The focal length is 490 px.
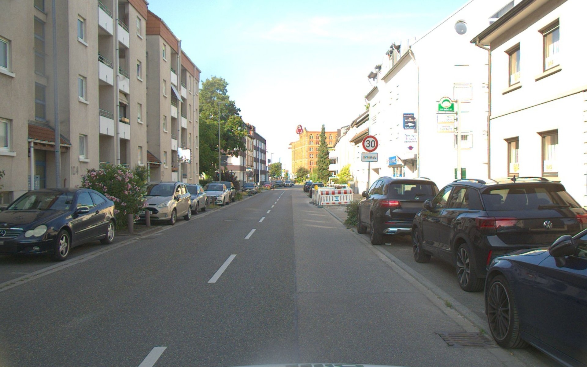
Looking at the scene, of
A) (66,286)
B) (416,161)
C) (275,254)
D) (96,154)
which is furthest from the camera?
(416,161)

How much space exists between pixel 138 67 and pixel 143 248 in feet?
81.7

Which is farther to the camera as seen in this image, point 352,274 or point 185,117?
point 185,117

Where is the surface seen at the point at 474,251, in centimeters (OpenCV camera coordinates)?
(239, 91, 668)

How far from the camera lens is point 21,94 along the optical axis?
18648 millimetres

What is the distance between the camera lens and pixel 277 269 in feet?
28.3

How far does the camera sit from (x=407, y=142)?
30.2 meters

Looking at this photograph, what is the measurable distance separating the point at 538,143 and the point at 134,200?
1322cm

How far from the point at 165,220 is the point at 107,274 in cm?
977

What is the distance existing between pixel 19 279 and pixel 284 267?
175 inches

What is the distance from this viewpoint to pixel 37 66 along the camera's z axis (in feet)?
74.4

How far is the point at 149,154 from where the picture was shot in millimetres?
37594

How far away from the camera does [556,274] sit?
12.7 feet

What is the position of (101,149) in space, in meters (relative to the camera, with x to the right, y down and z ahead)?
(-11.43, -1.70, 28.60)

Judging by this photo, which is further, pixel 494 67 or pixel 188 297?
pixel 494 67

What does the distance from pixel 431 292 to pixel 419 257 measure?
8.92 ft

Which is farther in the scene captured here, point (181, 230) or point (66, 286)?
point (181, 230)

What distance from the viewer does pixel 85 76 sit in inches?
968

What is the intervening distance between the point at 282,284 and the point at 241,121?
7098 cm

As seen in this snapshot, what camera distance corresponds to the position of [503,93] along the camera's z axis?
19.1m

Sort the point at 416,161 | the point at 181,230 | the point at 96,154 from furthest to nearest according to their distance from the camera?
the point at 416,161, the point at 96,154, the point at 181,230

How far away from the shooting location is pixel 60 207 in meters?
12.1

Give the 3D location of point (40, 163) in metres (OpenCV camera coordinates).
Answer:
(-11.64, -0.75, 22.26)
